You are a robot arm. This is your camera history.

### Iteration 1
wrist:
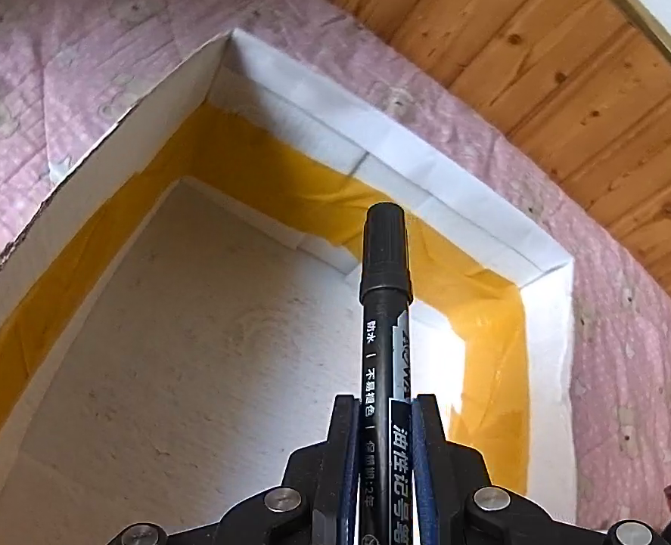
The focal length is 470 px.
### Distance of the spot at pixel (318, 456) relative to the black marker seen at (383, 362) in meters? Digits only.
0.034

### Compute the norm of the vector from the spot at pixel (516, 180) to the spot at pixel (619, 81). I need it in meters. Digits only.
0.167

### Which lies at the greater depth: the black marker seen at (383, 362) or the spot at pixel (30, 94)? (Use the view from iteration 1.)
spot at pixel (30, 94)


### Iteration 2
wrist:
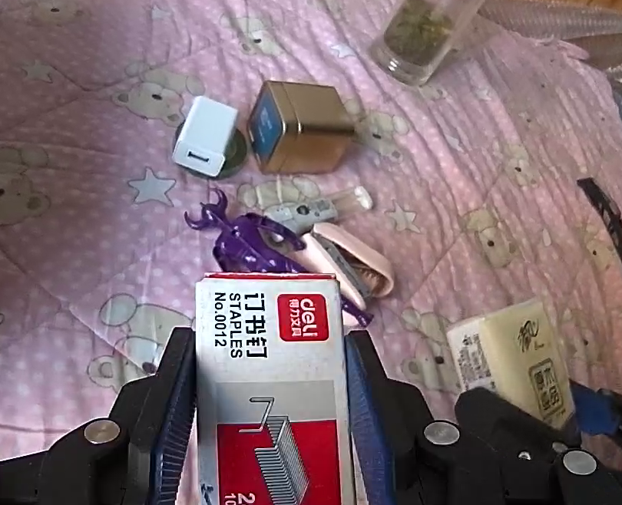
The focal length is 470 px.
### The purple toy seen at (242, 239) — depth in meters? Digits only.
0.257

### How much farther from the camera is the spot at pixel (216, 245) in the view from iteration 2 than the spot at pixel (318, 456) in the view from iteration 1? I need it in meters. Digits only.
0.161


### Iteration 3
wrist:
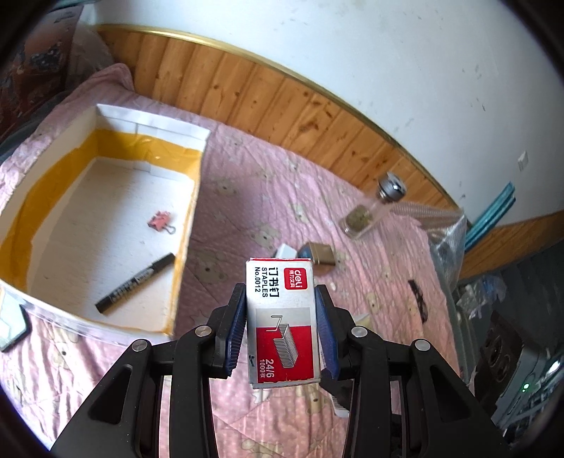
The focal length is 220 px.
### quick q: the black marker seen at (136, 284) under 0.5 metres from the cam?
yes

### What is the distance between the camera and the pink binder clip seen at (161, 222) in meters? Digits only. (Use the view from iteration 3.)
0.297

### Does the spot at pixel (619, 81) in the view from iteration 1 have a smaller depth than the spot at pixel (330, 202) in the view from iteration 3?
yes

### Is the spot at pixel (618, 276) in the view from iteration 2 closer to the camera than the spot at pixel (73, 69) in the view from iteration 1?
no

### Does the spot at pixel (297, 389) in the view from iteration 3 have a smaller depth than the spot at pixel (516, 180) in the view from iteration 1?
yes

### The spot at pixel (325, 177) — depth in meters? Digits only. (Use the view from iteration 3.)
0.656

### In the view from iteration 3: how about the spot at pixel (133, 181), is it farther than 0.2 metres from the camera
yes

